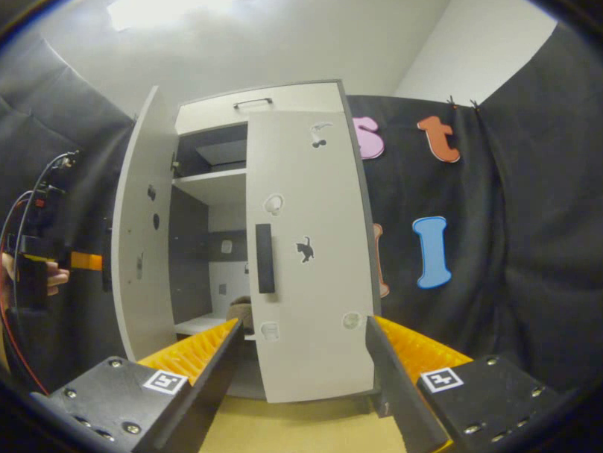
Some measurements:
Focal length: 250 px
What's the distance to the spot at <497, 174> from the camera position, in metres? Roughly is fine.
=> 0.84 metres
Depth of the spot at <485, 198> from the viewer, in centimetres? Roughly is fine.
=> 83 centimetres
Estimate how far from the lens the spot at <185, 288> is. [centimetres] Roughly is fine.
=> 60 centimetres
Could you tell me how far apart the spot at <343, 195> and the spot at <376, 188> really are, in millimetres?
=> 426 millimetres
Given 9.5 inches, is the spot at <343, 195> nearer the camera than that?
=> no
